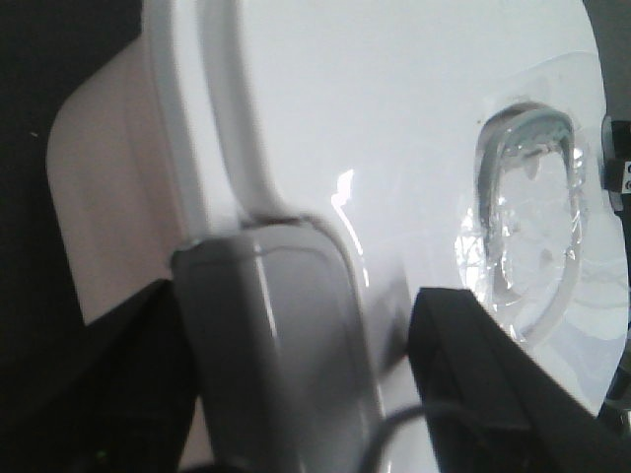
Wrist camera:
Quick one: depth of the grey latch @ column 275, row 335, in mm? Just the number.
95
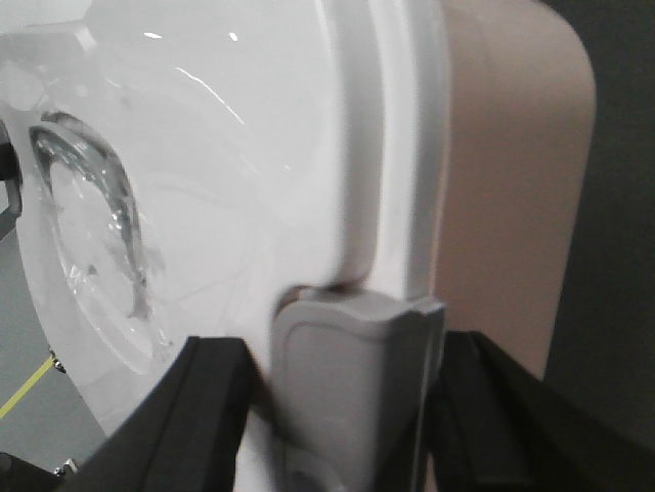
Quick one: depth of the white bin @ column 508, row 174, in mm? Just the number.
97
